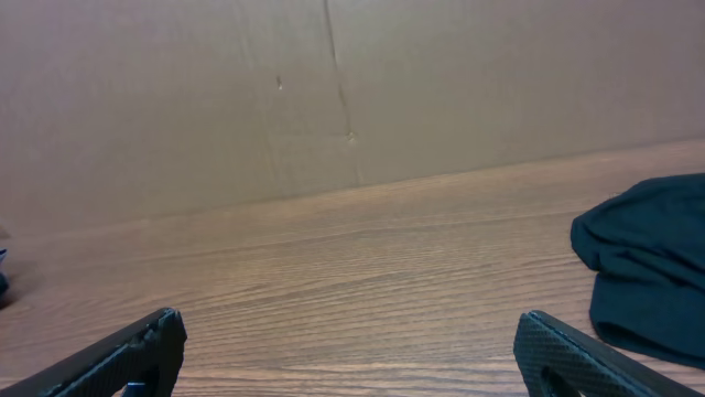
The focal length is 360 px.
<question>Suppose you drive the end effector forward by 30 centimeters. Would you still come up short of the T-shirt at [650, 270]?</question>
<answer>No.</answer>
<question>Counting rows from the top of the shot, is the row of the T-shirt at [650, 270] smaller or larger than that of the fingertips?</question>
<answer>Smaller.</answer>
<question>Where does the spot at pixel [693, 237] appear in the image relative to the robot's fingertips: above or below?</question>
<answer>Above.</answer>
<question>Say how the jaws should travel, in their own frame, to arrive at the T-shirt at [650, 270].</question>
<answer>273 millimeters to the right / 123 millimeters down / 195 millimeters forward.</answer>
